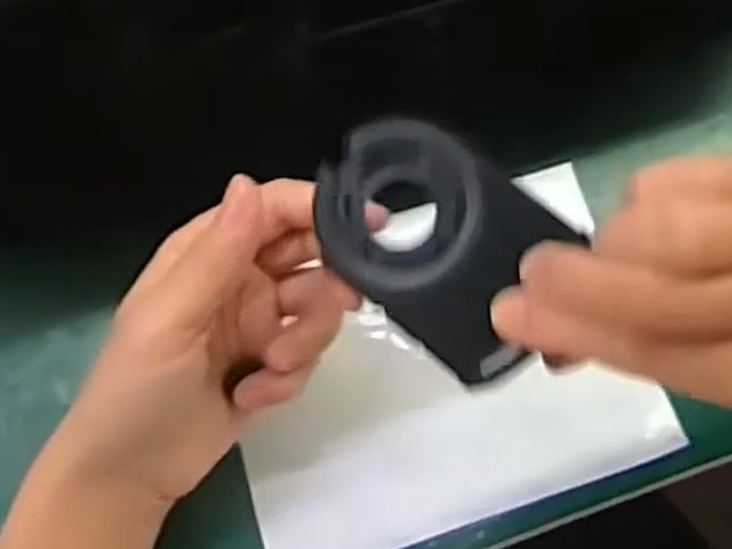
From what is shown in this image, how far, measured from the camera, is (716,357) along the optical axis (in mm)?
231

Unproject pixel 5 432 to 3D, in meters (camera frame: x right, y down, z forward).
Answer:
(-0.150, 0.065, 0.407)

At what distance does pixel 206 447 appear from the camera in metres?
0.35

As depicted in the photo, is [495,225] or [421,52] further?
[421,52]

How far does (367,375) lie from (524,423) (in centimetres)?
6.9

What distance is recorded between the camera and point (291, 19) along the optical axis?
348 mm

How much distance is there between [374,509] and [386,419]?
0.04 metres

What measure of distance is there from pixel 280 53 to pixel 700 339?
0.680ft

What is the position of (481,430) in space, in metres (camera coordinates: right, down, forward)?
(0.048, 0.064, 0.383)

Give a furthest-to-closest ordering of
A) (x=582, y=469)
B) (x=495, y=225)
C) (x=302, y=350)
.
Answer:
1. (x=582, y=469)
2. (x=302, y=350)
3. (x=495, y=225)

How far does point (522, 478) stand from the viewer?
0.38 metres

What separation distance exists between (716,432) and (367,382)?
0.15m

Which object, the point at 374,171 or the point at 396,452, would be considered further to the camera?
the point at 396,452

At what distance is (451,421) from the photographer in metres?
0.39

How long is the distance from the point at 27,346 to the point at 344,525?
0.16m

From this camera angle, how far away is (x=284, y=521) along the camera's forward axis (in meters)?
0.38

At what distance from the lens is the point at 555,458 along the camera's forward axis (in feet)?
1.24

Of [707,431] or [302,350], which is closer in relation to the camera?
[302,350]

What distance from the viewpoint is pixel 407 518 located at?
38.0 cm

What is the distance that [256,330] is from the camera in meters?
0.35

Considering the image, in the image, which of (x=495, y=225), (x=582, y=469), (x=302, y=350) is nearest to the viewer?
(x=495, y=225)

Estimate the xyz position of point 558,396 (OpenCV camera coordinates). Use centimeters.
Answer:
(8.1, 5.0, 38.1)
